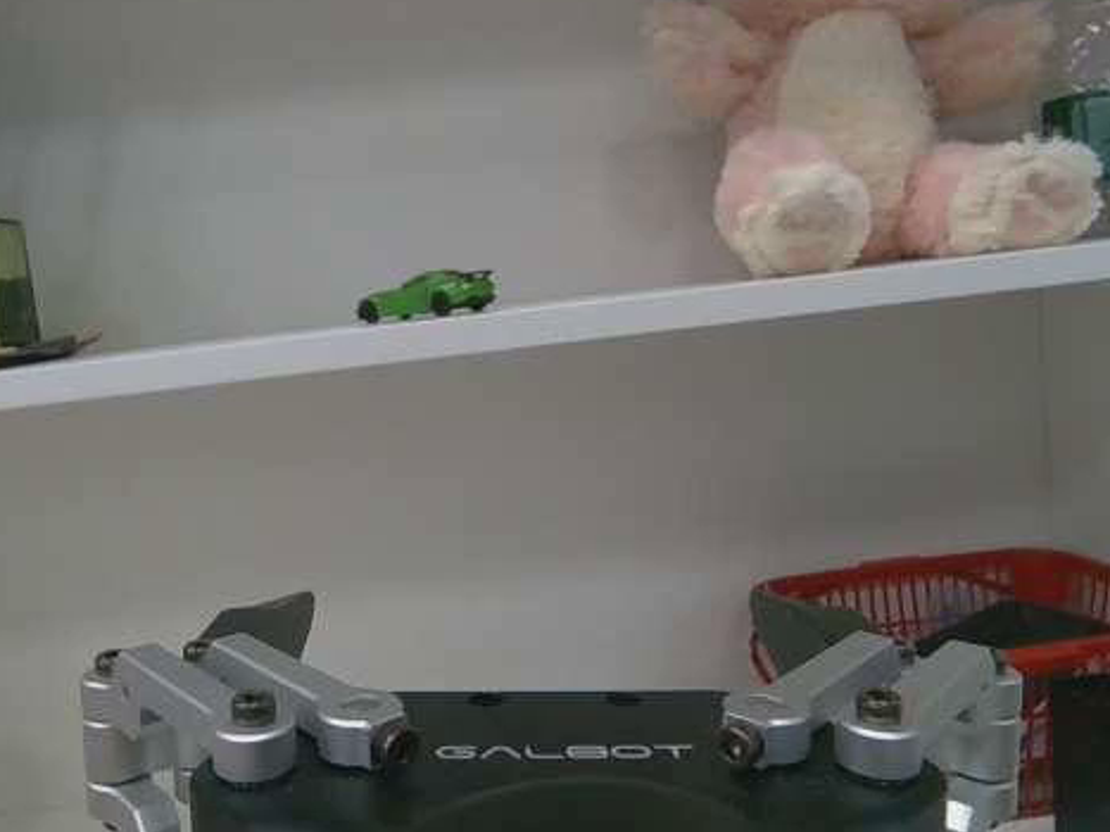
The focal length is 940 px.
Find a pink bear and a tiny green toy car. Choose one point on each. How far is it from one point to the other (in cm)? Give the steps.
Pink bear: pixel (833, 39), depth ≈ 56.4 cm
Tiny green toy car: pixel (431, 293), depth ≈ 50.4 cm
Gap in the image plane ≈ 28.9 cm
Depth gap = 56.4 - 50.4 = 6.0 cm
Total distance = √(gap in the image plane² + depth gap²) = √(28.9² + 6.0²) = 29.5 cm
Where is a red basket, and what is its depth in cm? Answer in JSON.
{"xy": [906, 597], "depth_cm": 70.9}
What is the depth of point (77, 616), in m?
0.703
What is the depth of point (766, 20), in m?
0.585
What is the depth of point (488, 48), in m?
0.666
